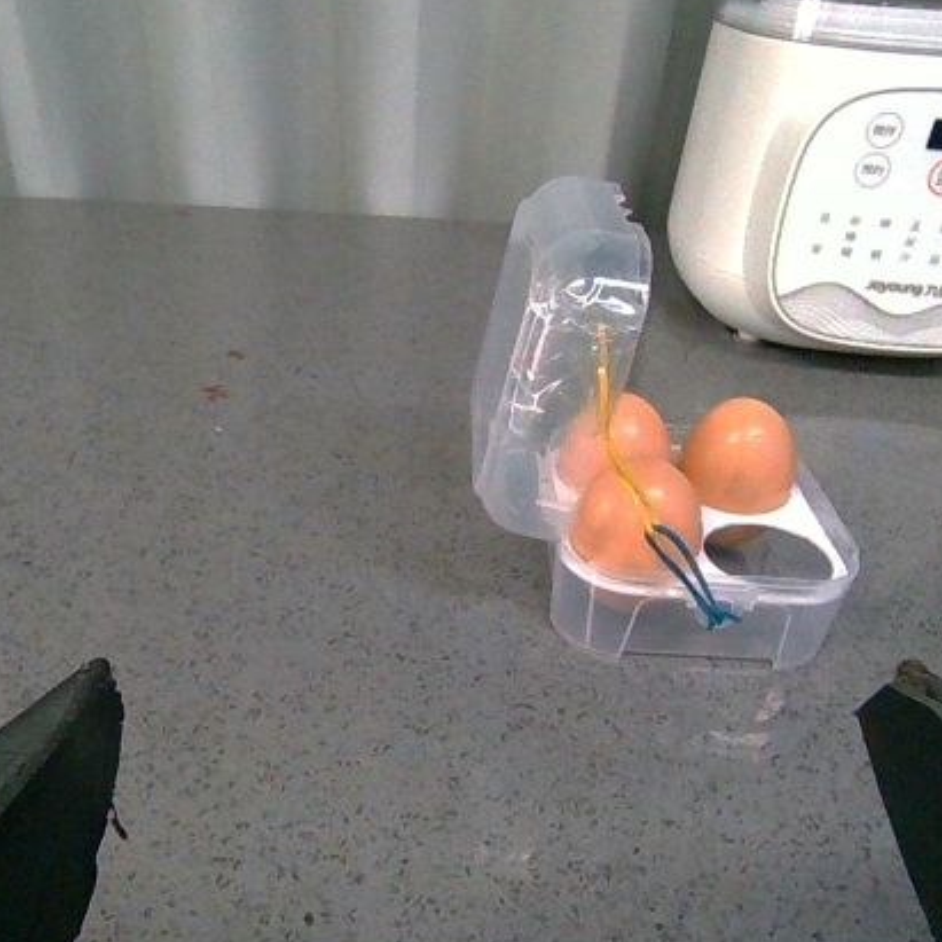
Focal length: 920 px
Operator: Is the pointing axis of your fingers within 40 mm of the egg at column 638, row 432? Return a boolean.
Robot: false
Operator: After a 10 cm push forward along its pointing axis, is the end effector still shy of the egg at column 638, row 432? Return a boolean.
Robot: true
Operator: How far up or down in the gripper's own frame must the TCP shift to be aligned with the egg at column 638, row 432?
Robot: down 72 mm
